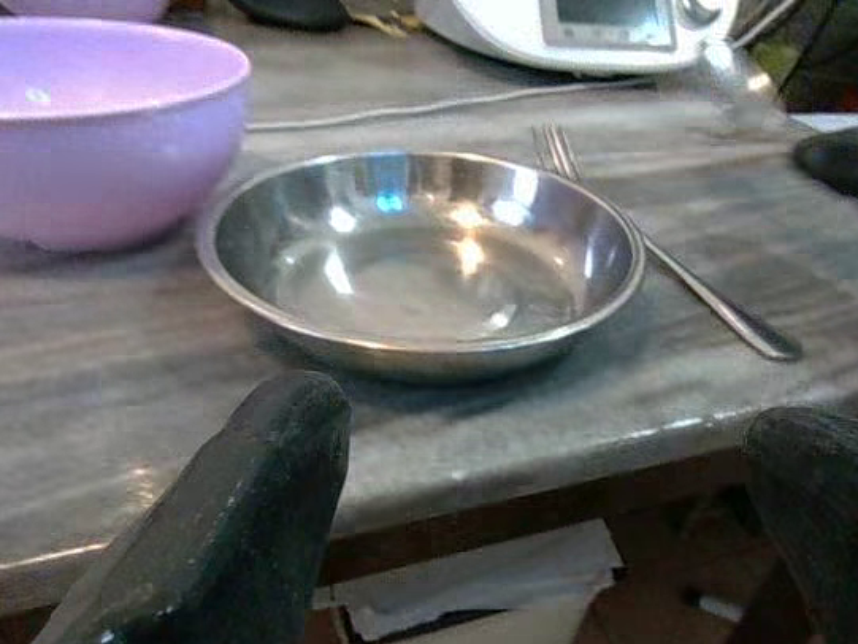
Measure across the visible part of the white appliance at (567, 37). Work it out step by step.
Real size ~ 23.8 cm
Opposite edges: (444, 37), (723, 37)
Size in pixels = 723 - 444 = 279 px
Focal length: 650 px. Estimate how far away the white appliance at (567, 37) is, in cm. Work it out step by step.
Distance = focal length * real size / size in pixels = 650 * 23.8 / 279 = 55.4 cm
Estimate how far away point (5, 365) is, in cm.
19.6
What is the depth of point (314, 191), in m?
0.258
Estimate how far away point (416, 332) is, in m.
0.229
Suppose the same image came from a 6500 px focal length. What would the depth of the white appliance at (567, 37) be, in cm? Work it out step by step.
Distance = focal length * real size / size in pixels = 6500 * 23.8 / 279 = 554.5 cm
